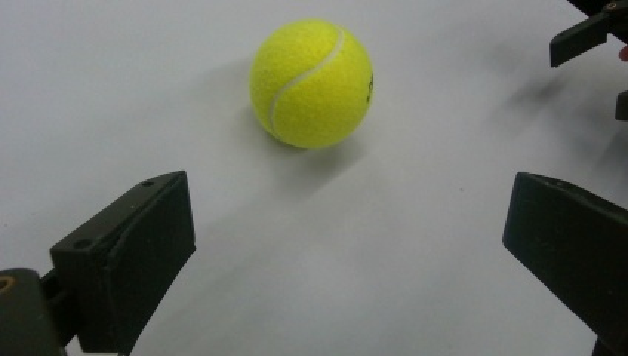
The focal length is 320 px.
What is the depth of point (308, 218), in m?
0.177
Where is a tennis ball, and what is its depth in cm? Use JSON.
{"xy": [311, 83], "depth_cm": 14.4}
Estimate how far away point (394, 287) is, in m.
0.172
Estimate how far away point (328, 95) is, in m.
0.146
